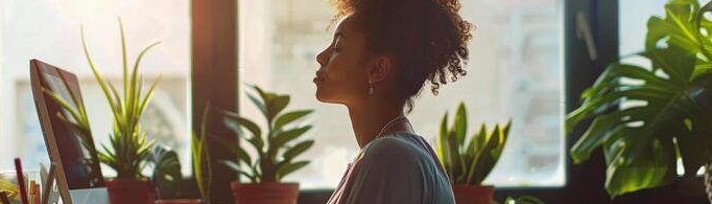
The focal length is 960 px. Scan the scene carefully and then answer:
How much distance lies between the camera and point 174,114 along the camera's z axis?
92.4 inches

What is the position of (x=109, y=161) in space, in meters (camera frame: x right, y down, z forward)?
(-0.52, 0.13, 2.03)

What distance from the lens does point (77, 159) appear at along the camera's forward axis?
139 centimetres

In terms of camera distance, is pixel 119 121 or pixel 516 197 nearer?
pixel 119 121

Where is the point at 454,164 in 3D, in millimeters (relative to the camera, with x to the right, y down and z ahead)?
(218, 139, 2128)

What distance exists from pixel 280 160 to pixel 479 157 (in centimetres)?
44

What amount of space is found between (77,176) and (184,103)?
1007 millimetres

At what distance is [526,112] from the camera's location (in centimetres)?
246

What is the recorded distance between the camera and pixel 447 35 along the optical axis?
1.10 meters

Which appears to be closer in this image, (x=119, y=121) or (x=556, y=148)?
(x=119, y=121)

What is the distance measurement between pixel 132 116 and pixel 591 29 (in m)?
1.18

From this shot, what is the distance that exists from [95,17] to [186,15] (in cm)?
22

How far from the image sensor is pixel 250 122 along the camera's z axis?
2.14 meters

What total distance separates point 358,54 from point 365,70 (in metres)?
0.02

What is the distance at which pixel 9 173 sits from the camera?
1164mm

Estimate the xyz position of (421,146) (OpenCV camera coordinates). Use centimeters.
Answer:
(7, 5, 101)

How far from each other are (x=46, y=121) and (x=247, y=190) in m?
0.90

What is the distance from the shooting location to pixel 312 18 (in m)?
2.41

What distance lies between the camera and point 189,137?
7.68 ft

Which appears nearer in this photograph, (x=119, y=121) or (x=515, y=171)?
(x=119, y=121)

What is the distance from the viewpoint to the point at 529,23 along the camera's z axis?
2.48 meters
